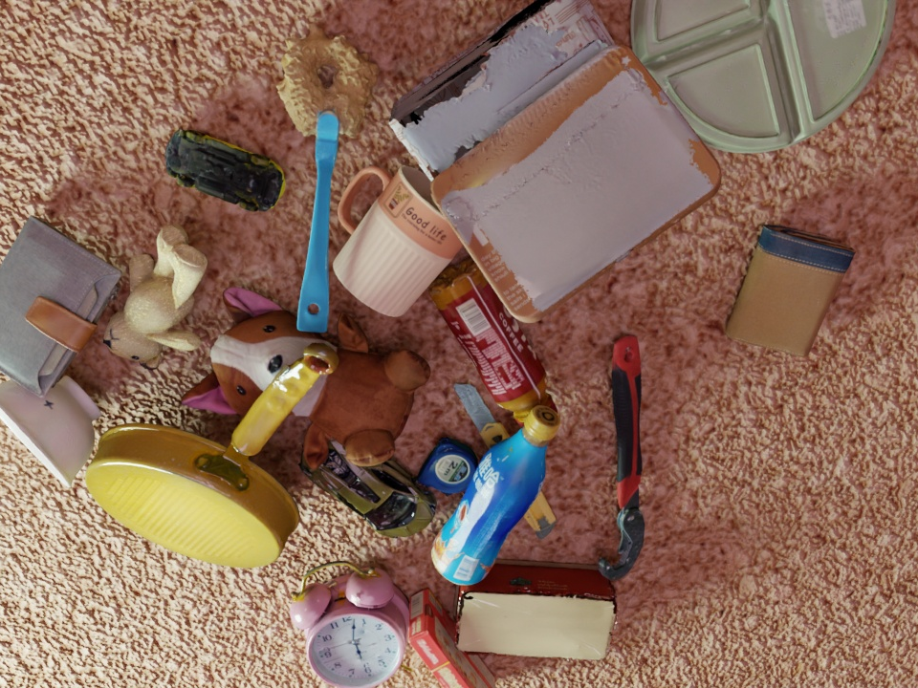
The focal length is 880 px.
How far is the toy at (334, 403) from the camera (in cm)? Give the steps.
Endpoints: (216, 338), (404, 426)
Physical size ≈ 18.8 cm
Size in the image = √((404 - 216)² + (426 - 338)²) = 208 px
Distance from the camera = focal length · physical size / size in the image = 880 · 18.8 / 208 = 79.5 cm
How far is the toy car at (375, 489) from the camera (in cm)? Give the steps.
Endpoints: (328, 447), (429, 523)
Physical size ≈ 12.8 cm
Size in the image = √((429 - 328)² + (523 - 447)²) = 126 px
Distance from the camera = focal length · physical size / size in the image = 880 · 12.8 / 126 = 89.4 cm
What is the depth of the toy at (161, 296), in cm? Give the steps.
Endpoints: (184, 230), (139, 364)
Physical size ≈ 12.3 cm
Size in the image = √((184 - 139)² + (364 - 230)²) = 141 px
Distance from the camera = focal length · physical size / size in the image = 880 · 12.3 / 141 = 76.8 cm
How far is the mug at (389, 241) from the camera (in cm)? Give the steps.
Endpoints: (400, 166), (400, 316)
Physical size ≈ 13.1 cm
Size in the image = 316 - 166 = 150 px
Distance from the camera = focal length · physical size / size in the image = 880 · 13.1 / 150 = 76.9 cm
